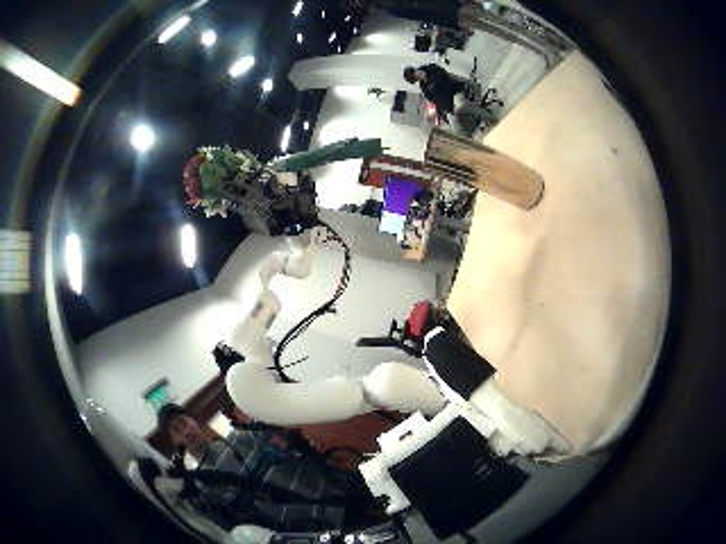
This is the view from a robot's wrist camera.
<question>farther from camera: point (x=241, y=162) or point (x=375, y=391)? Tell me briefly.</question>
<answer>The more distant is point (x=241, y=162).</answer>
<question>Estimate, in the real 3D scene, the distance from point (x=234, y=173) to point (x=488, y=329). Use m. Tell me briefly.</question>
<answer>Roughly 0.730m in a straight line.</answer>
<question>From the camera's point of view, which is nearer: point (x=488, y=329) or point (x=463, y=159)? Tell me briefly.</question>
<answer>That would be point (x=463, y=159).</answer>
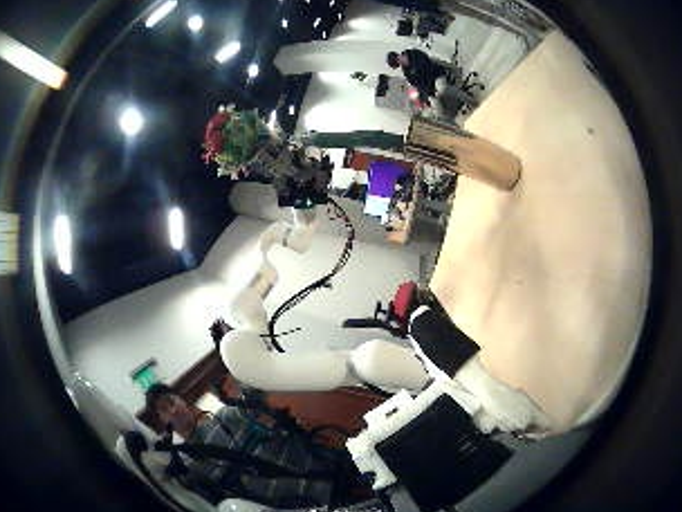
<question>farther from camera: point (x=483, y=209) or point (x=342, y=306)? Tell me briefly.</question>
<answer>The more distant is point (x=342, y=306).</answer>
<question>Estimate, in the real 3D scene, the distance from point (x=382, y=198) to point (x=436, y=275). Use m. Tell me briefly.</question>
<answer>Roughly 1.887m in a straight line.</answer>
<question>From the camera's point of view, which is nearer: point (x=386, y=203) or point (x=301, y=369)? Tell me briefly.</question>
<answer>That would be point (x=301, y=369).</answer>
